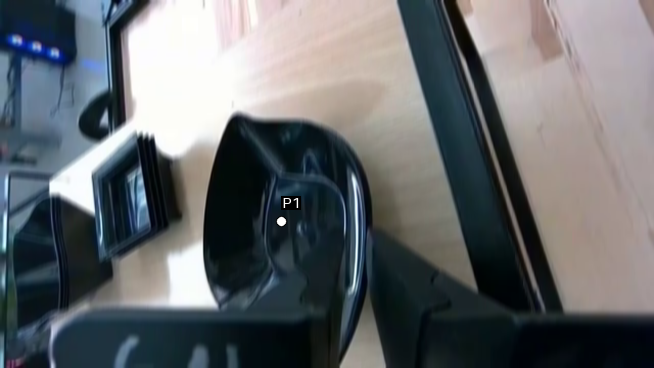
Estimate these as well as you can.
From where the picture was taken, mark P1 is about 6.3 inches away.
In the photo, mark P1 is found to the left of the gripper.
